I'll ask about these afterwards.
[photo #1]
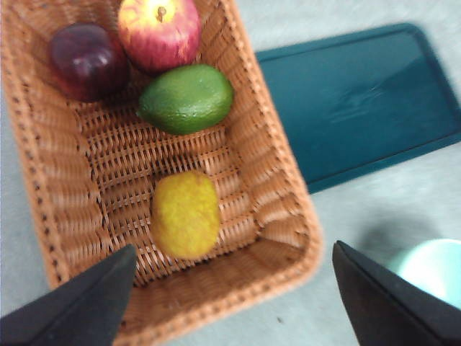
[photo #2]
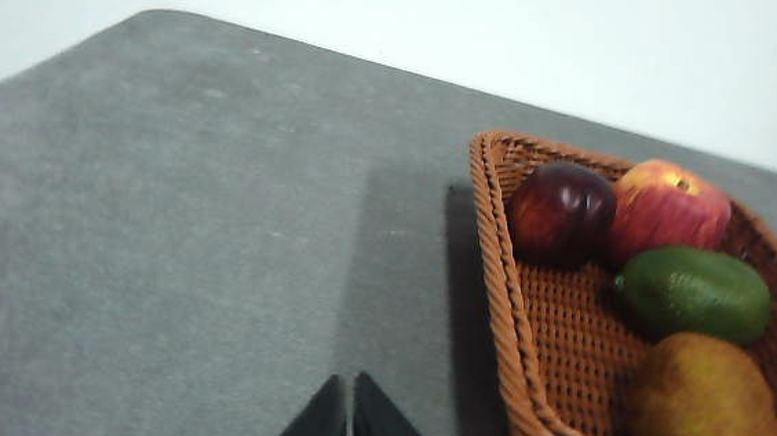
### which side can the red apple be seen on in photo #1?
left

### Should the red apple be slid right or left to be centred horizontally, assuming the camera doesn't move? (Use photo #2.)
left

